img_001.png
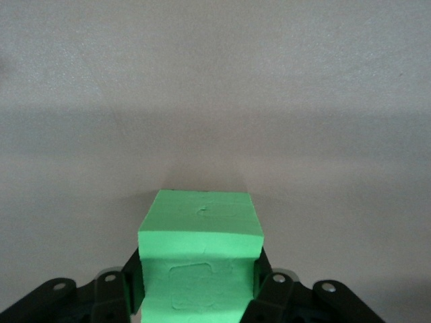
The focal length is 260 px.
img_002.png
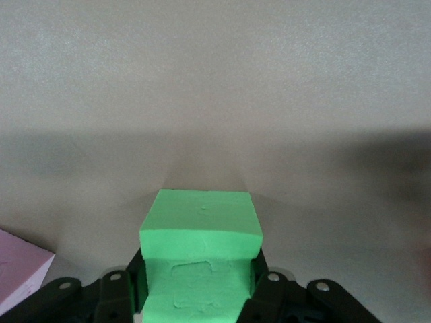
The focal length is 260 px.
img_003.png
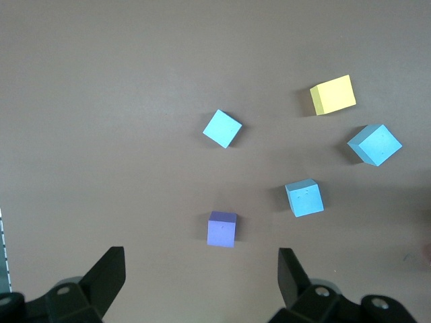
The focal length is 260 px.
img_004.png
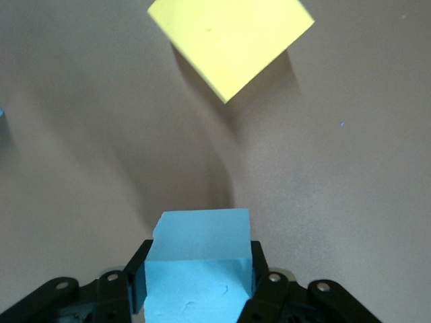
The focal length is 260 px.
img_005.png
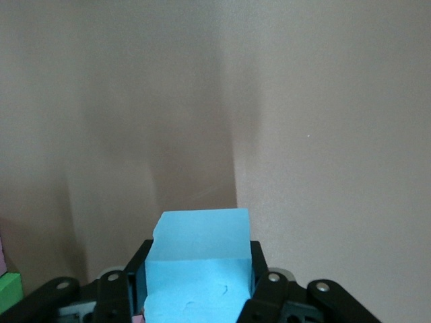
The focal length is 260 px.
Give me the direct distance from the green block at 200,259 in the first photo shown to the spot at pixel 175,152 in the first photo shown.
around 7.2 cm
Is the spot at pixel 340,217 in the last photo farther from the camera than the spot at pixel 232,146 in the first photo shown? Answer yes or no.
yes
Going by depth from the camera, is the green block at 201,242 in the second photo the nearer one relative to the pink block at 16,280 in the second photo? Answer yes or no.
yes
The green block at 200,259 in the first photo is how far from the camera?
around 13.1 cm
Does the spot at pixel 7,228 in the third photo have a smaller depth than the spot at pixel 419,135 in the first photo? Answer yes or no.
no
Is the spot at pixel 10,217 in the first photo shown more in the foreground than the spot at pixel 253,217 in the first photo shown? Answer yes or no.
no
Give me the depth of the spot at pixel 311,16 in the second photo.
around 15.4 cm
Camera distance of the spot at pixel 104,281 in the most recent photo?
around 11.2 cm
